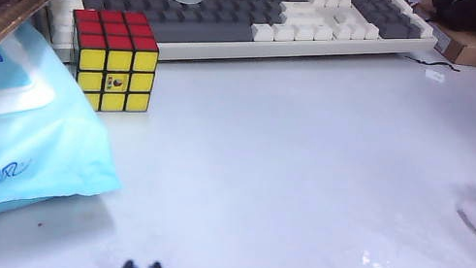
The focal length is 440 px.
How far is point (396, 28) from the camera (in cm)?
49.0
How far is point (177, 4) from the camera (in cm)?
41.8
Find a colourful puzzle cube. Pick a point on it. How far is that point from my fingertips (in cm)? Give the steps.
Where the fingertips would meet: pixel (142, 265), depth ~ 9.5 cm
Colourful puzzle cube: pixel (115, 57), depth ~ 30.0 cm
Ahead = object depth - fingertip depth = 30.0 - 9.5 = 20.5 cm
Right of the fingertips ~ -3.8 cm
Down from the fingertips ~ -5.9 cm
Total distance = sqrt(ahead**2 + right**2 + down**2) = sqrt(20.5**2 + (-3.8)**2 + (-5.9)**2) = 21.7 cm
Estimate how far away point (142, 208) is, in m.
0.27
